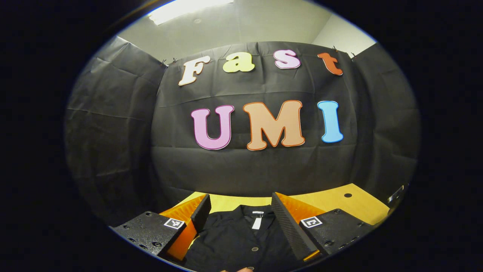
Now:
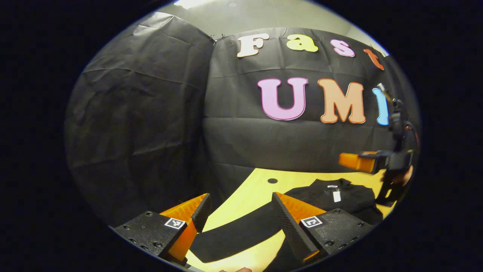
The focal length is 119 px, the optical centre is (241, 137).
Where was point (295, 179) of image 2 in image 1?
[226, 203]
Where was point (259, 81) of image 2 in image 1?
[192, 112]
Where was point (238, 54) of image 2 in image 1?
[180, 82]
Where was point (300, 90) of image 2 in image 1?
[226, 118]
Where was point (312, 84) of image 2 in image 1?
[239, 110]
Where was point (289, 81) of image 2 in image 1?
[216, 110]
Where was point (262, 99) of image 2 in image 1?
[194, 130]
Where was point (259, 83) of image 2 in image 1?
[192, 113]
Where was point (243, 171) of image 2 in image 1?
[186, 194]
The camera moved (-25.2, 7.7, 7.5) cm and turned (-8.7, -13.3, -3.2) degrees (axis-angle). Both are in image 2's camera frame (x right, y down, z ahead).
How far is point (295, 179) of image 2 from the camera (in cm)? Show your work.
In image 1: (226, 203)
Lens distortion: too large to triangulate
Depth ≈ 52.9 cm
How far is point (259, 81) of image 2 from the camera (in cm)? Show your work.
In image 1: (192, 112)
Lens distortion: too large to triangulate
Depth ≈ 66.6 cm
